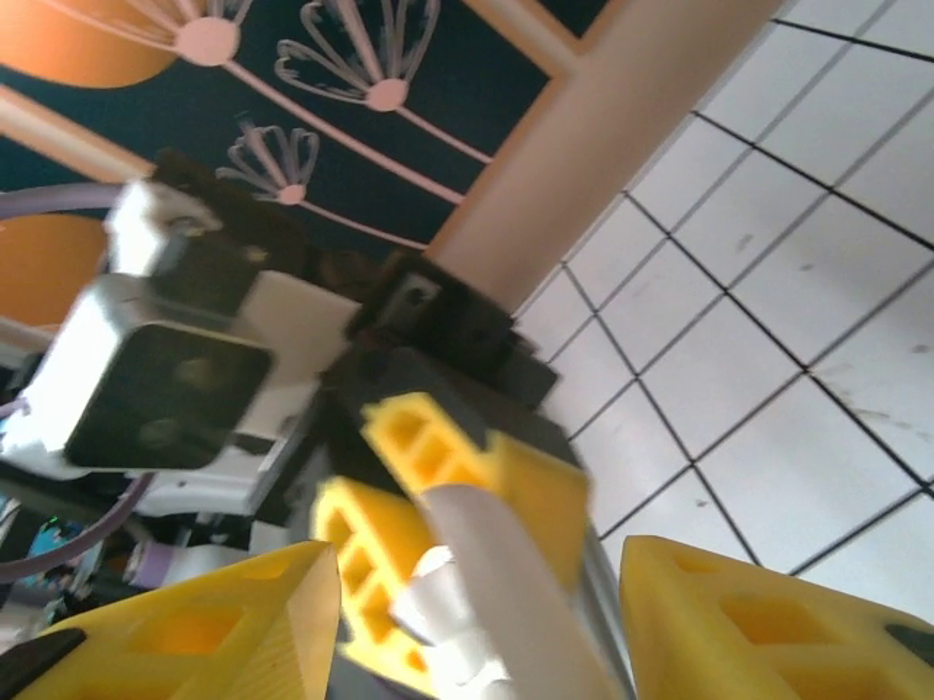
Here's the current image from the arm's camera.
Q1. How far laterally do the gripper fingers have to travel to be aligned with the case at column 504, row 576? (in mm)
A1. 4 millimeters right

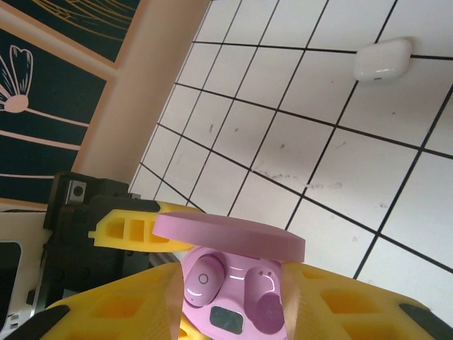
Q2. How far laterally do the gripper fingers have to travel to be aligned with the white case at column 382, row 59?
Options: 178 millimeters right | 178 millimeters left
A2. 178 millimeters right

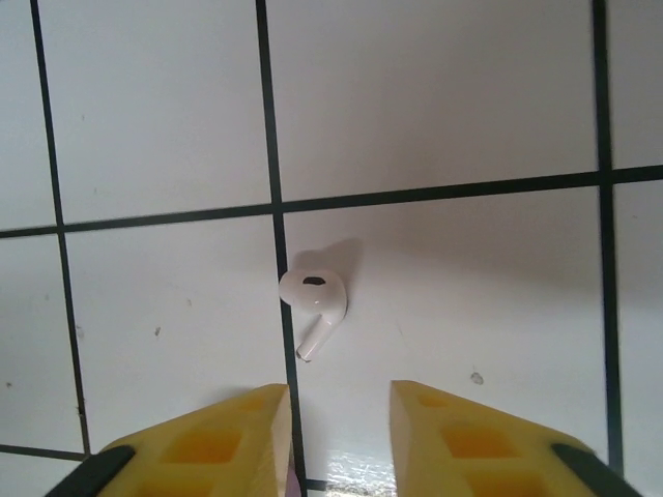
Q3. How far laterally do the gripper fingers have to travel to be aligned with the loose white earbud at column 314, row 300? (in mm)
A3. 8 millimeters left

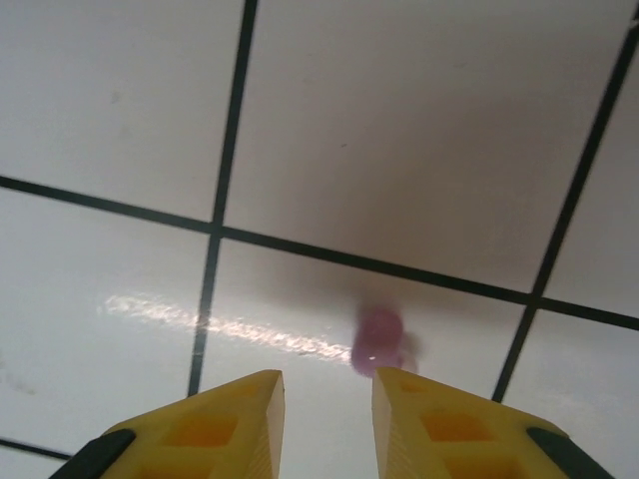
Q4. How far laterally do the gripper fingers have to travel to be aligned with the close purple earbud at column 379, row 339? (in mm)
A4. 17 millimeters right

